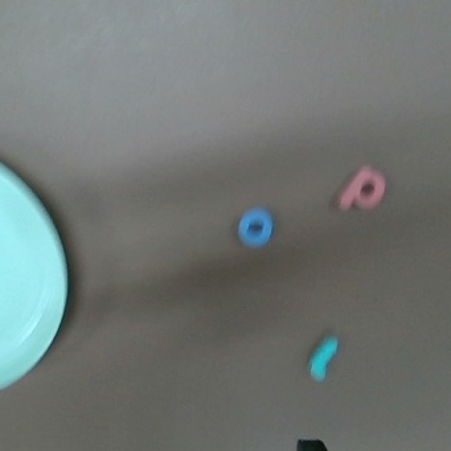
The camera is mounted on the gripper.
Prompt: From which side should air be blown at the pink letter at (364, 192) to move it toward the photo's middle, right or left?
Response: right

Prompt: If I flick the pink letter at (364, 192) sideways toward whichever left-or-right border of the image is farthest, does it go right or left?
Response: left

